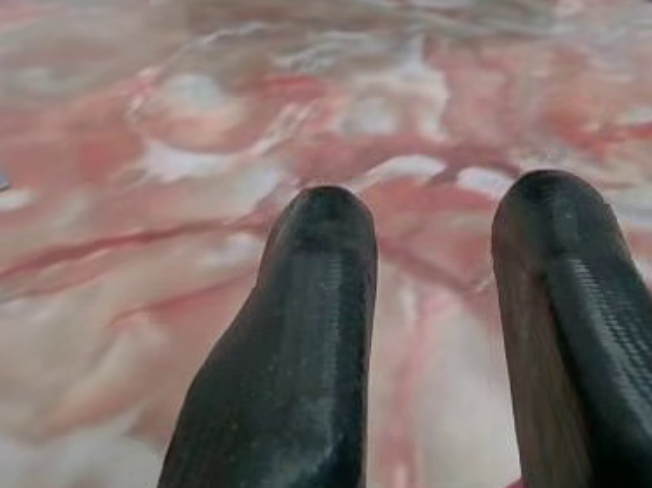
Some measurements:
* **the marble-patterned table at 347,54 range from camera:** 43.0 cm
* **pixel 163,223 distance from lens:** 27.9 cm
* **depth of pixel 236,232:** 27.3 cm
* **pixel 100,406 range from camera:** 20.7 cm
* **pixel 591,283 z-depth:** 6.9 cm
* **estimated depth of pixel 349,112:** 36.0 cm
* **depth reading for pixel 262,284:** 7.8 cm
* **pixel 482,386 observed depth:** 20.8 cm
